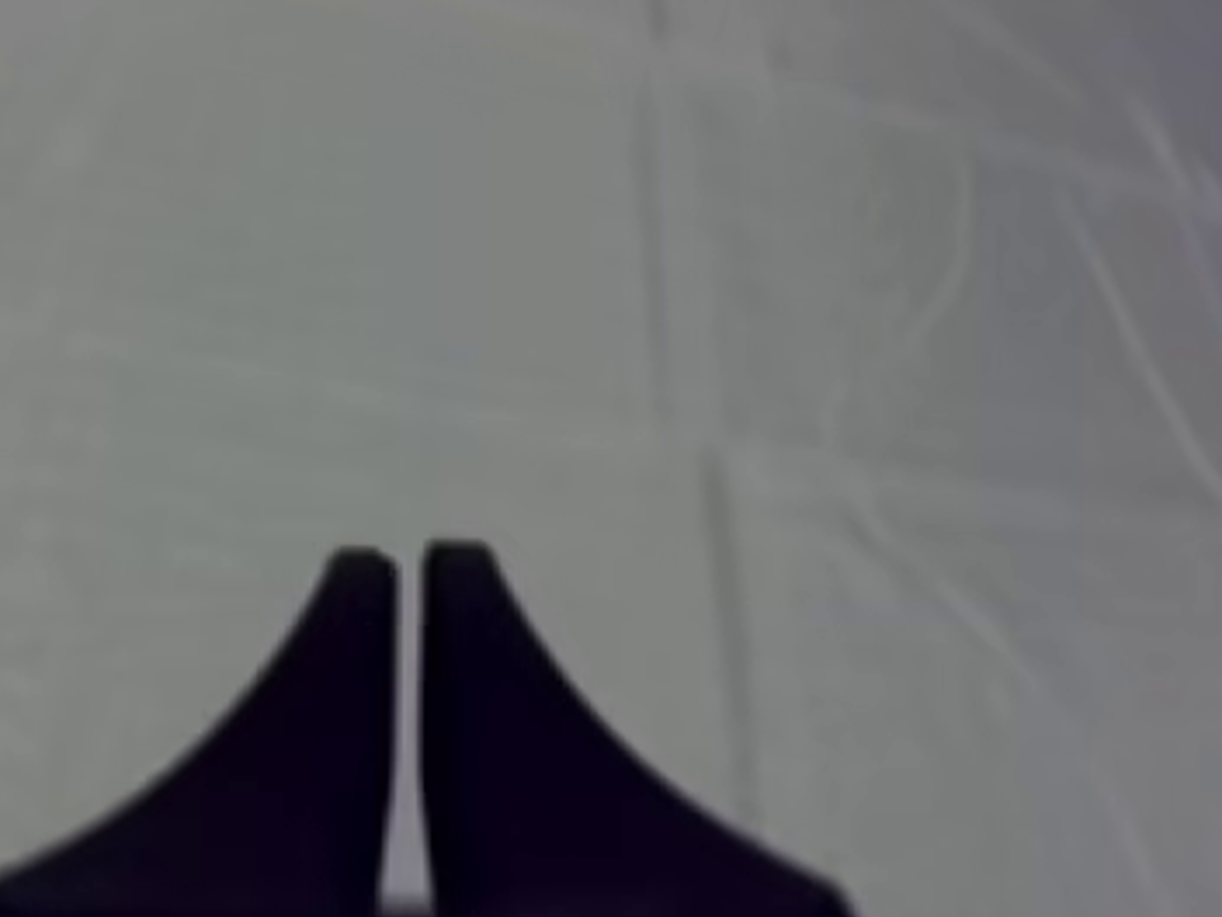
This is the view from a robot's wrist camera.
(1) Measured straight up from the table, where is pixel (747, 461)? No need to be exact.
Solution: 0cm.
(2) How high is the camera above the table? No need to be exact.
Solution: 27cm.
